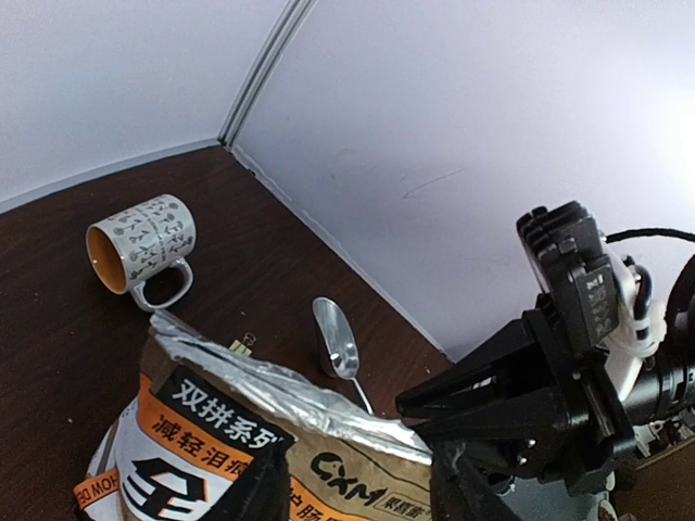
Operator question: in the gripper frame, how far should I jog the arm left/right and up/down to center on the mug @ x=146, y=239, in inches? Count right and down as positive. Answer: -9.4, 1.1
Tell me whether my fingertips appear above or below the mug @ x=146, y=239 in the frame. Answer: below
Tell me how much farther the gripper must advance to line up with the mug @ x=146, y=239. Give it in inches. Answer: 10.9
